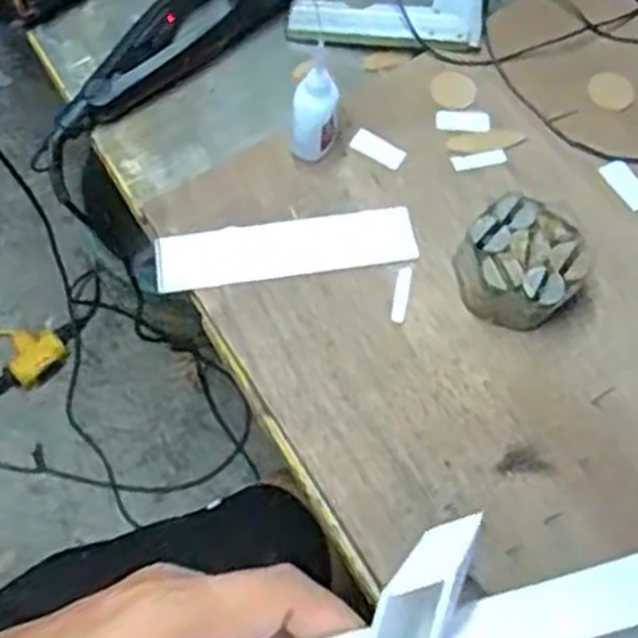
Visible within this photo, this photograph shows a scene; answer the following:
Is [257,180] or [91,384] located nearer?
[257,180]

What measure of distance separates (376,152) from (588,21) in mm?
211

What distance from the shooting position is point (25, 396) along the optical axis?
1.295 m

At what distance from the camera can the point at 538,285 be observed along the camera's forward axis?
0.546 metres

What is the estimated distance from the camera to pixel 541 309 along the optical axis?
21.77 inches

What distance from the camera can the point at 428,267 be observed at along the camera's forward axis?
0.597m

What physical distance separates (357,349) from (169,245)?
143mm

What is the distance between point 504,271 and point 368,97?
0.594 feet

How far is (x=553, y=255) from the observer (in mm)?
551

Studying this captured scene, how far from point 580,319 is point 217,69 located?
323mm

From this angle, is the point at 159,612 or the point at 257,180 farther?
the point at 257,180

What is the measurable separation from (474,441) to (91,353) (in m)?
0.889

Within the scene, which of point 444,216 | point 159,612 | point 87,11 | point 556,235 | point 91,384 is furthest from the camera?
point 91,384

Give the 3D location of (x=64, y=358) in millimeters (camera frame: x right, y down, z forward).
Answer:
(-382, 59, 1319)

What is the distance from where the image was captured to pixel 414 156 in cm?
62.4

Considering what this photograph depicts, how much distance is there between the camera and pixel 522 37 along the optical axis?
2.175ft

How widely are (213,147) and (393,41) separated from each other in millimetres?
163

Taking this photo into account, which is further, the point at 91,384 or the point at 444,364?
the point at 91,384

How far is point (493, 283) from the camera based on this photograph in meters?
0.546

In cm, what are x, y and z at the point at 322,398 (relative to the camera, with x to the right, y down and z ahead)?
(0.2, 4.8, 56.9)

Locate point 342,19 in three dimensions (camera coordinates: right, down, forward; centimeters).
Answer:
(2.0, -23.3, 66.1)

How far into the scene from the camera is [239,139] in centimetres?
64.9

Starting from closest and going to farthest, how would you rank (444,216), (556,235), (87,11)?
(556,235) < (444,216) < (87,11)
